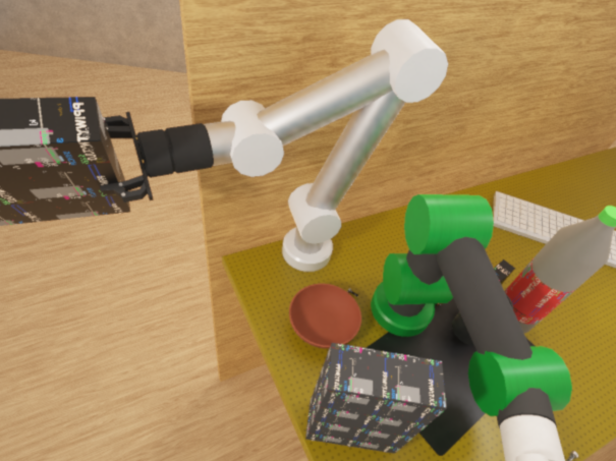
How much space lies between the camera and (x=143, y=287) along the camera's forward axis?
179.2 cm

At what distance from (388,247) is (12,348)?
58.78 inches

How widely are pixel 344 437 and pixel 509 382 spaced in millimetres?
254

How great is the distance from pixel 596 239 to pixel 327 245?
478 millimetres

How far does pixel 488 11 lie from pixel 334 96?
0.447 metres

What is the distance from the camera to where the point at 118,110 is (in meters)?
2.629

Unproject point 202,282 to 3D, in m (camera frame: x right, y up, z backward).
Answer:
(-0.478, -0.238, -1.848)

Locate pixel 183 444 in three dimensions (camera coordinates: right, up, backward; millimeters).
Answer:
(-433, -747, -1388)

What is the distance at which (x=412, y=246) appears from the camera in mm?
654

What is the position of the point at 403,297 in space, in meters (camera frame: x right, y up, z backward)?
(0.167, -0.118, -0.707)

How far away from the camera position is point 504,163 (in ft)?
4.270

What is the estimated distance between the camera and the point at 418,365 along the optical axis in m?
0.518

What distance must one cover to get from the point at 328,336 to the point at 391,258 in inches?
7.46

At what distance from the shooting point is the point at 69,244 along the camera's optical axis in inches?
74.64

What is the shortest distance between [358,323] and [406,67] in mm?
439

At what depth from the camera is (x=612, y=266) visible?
0.997m

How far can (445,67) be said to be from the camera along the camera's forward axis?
1.967ft

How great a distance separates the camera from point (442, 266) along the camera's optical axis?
2.069 ft
